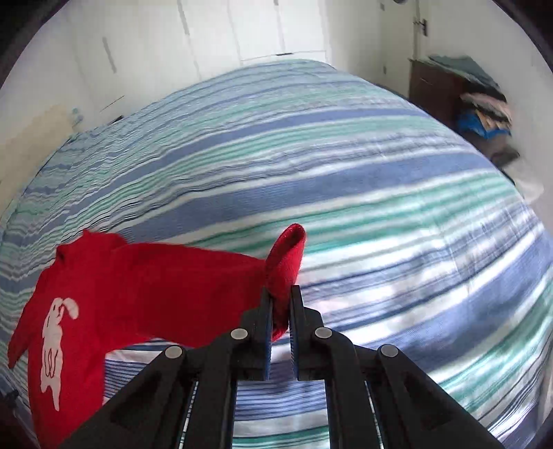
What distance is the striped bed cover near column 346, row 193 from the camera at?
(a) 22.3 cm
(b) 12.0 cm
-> a
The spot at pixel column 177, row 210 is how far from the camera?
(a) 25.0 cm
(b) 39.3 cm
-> a
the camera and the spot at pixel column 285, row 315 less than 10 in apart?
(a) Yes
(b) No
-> a
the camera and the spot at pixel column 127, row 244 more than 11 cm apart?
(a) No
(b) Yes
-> b
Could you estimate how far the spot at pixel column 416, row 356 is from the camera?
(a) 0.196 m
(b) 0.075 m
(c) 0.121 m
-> c
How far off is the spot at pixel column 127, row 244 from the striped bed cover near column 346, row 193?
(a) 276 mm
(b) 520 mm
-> a
